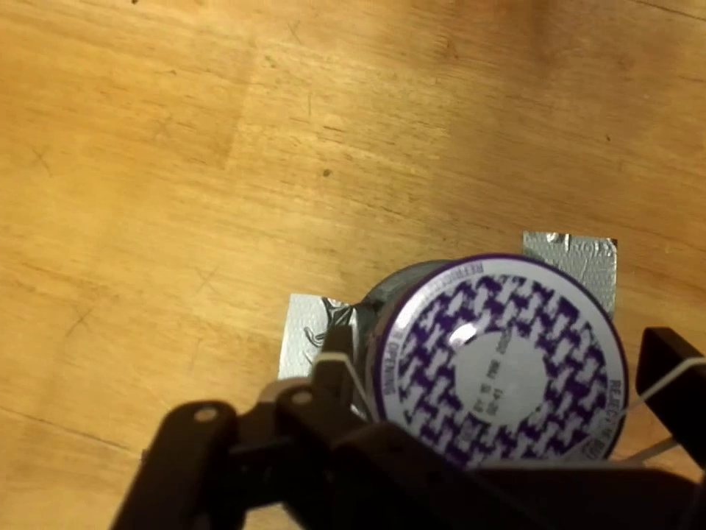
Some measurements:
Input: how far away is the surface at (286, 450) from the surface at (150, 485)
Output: 0.028 m
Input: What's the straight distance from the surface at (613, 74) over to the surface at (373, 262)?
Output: 0.160 m
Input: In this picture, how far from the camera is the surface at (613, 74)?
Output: 0.274 m
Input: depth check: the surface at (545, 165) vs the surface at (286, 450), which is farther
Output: The surface at (545, 165)
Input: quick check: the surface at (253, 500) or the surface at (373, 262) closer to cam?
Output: The surface at (253, 500)
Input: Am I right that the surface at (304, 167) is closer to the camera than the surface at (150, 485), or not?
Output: No
